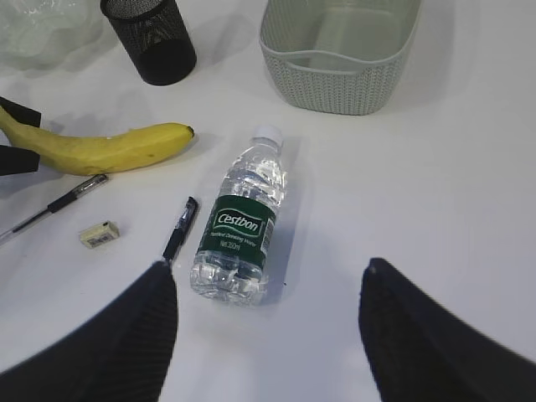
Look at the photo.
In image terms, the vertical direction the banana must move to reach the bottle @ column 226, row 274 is down.
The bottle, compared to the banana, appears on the right side in the image.
